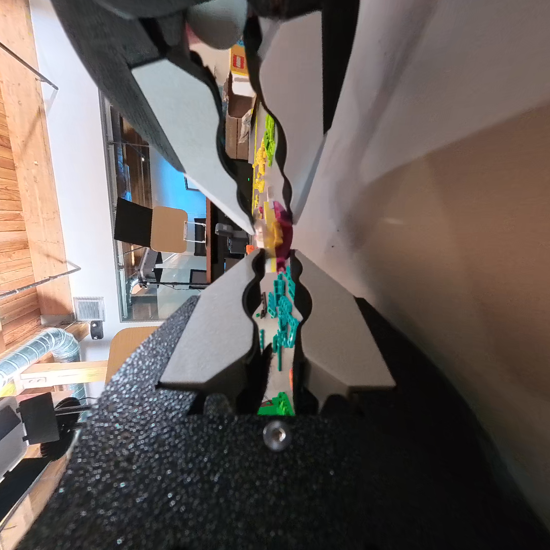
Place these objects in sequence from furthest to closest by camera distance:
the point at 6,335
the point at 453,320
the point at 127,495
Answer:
the point at 6,335, the point at 453,320, the point at 127,495

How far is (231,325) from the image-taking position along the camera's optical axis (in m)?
0.082

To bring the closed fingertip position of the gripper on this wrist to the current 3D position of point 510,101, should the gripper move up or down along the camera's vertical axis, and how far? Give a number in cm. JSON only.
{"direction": "up", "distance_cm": 2.8}

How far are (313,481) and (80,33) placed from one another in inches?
5.34

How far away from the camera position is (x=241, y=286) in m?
0.100

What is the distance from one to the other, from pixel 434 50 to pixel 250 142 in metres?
0.632

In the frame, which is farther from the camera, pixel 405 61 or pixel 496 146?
pixel 405 61

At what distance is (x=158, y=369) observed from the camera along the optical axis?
67 mm

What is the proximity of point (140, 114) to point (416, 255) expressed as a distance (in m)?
0.119

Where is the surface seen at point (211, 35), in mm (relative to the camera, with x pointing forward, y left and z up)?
(96, 26, 100)

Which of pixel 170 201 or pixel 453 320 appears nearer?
pixel 453 320

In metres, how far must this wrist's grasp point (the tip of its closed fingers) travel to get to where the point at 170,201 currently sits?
4.143

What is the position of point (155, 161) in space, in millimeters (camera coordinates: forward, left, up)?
(3558, 1848, 1747)

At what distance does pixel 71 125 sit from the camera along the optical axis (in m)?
3.127

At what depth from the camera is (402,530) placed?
0.125ft

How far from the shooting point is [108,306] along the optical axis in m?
3.747

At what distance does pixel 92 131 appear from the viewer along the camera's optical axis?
3207mm

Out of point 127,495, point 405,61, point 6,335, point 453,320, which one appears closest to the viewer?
point 127,495

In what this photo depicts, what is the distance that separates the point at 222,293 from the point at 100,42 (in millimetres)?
92

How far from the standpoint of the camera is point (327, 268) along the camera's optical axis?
15.7 centimetres

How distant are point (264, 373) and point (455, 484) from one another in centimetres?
28.9

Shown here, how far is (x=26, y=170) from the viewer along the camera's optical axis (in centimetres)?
305.6

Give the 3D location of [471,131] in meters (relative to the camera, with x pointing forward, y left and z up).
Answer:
(0.067, -0.057, 0.042)

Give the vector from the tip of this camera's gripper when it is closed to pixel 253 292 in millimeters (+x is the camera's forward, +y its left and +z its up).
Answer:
(-48, 10, -23)

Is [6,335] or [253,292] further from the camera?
[6,335]

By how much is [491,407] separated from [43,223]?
464.3cm

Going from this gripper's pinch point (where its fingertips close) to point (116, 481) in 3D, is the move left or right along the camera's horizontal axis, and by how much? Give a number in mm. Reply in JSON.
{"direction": "left", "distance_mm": 30}
